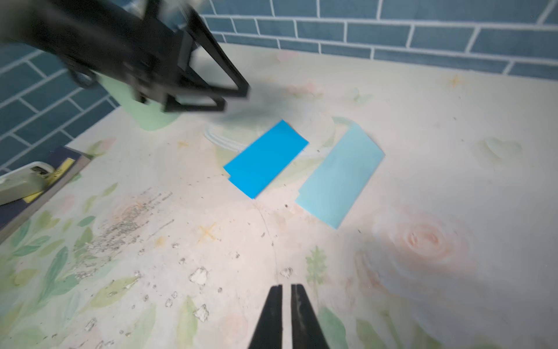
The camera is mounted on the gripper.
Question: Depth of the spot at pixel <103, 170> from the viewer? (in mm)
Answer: That's 366 millimetres.

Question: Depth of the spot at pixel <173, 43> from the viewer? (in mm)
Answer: Close to 182 millimetres.

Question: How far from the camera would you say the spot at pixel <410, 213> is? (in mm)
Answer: It's roughly 219 millimetres from the lens.

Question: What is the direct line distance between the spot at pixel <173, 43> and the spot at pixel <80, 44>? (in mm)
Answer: 80 millimetres

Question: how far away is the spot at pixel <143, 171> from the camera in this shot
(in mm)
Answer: Depth: 341 millimetres.

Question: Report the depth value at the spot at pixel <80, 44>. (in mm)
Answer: 175 millimetres, roughly.

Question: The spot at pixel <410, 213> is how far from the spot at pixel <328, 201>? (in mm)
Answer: Just about 90 millimetres.

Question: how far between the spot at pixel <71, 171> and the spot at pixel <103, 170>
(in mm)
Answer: Roughly 61 millimetres.

